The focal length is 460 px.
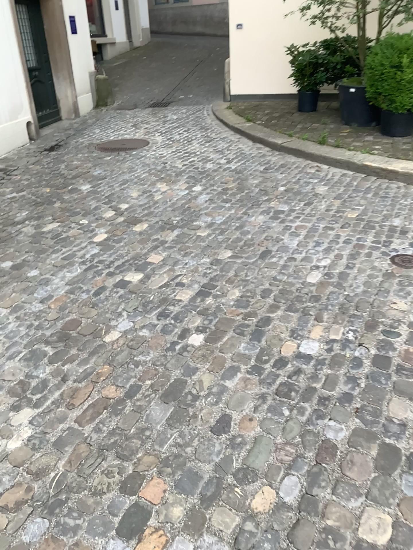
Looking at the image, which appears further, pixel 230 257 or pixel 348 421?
pixel 230 257

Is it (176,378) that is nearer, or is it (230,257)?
(176,378)

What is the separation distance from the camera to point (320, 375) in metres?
2.06

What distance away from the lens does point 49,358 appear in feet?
7.44

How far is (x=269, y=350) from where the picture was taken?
223 cm

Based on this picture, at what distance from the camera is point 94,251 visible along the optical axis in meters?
3.30

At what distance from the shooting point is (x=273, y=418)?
1851 millimetres

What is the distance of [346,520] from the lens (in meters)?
1.47

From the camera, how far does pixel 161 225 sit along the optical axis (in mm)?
3660

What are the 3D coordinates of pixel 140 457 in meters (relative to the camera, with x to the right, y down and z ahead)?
(-0.25, 0.71, 1.72)

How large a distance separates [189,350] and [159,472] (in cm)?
71

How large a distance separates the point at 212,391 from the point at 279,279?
3.34 feet

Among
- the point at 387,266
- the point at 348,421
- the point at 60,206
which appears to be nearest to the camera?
the point at 348,421

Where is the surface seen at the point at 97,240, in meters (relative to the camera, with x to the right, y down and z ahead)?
(-0.82, -0.21, 3.47)

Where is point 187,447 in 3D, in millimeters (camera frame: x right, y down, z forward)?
(-70, 680, 1753)

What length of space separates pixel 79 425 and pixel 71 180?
352 centimetres

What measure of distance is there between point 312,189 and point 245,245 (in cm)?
128

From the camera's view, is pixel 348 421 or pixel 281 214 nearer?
pixel 348 421

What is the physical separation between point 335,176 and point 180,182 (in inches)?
59.7

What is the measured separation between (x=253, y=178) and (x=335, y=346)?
257cm

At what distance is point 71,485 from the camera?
163 cm

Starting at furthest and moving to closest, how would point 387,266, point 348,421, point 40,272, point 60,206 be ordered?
point 60,206
point 40,272
point 387,266
point 348,421

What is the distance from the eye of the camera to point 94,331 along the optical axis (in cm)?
245
